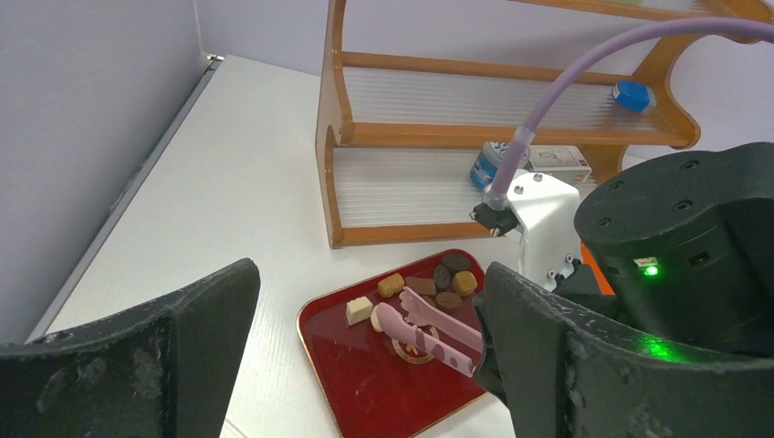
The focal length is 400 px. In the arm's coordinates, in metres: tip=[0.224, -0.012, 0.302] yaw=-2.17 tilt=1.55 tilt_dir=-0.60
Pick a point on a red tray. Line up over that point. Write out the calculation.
Red tray: pixel (391, 396)
Spot straight below the gripper: (310, 423)
Error right in the picture: about 0.078 m
Error up in the picture: about 0.029 m
Picture right, in the arm's axes = (cos(yaw), sin(yaw)) = (cos(-2.17), sin(-2.17)) = (-0.564, -0.826)
Picture up, in the arm's axes = (-sin(yaw), cos(yaw)) = (0.826, -0.564)
Move = error right * picture right + error up * picture up = 0.078 * (-0.564, -0.826) + 0.029 * (0.826, -0.564) = (-0.020, -0.081) m
Target = tip + move = (0.224, -0.012) + (-0.020, -0.081) = (0.204, -0.093) m
Distance to move = sqrt((-0.020)^2 + (-0.081)^2) = 0.083 m
Already lined up (within 0.02 m)? 0.083 >= 0.02, so no
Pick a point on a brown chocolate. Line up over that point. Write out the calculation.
Brown chocolate: pixel (447, 298)
Spot straight below the gripper: (310, 423)
Error right in the picture: about 0.143 m
Error up in the picture: about 0.140 m
Picture right, in the arm's axes = (cos(yaw), sin(yaw)) = (cos(-2.17), sin(-2.17)) = (-0.564, -0.826)
Picture up, in the arm's axes = (-sin(yaw), cos(yaw)) = (0.826, -0.564)
Move = error right * picture right + error up * picture up = 0.143 * (-0.564, -0.826) + 0.140 * (0.826, -0.564) = (0.035, -0.197) m
Target = tip + move = (0.224, -0.012) + (0.035, -0.197) = (0.259, -0.209) m
Distance to move = sqrt(0.035^2 + (-0.197)^2) = 0.200 m
Already lined up (within 0.02 m)? 0.200 >= 0.02, so no
